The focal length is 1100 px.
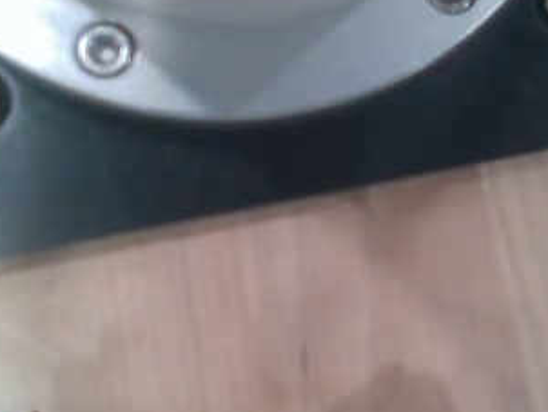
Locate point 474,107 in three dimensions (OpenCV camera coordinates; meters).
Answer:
(0.031, -0.015, 0.168)

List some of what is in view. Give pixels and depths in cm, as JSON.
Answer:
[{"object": "black plate", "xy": [253, 153], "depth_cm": 16.5}]

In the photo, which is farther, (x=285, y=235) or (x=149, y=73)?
(x=285, y=235)

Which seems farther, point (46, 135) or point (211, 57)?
point (46, 135)

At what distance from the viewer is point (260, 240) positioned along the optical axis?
0.606ft

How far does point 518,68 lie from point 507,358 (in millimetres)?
49

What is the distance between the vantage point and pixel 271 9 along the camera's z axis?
0.410 ft

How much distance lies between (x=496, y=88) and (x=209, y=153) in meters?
0.05

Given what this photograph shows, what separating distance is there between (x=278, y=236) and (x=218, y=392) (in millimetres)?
27

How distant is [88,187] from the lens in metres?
0.18

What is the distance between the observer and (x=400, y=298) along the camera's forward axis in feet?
0.60

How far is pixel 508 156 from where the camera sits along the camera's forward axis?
0.599ft

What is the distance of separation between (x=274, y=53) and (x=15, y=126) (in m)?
0.05

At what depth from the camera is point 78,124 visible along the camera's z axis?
169 mm

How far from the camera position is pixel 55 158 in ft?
0.59

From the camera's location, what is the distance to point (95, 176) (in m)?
0.18

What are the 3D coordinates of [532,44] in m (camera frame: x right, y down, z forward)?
(0.040, -0.025, 0.168)
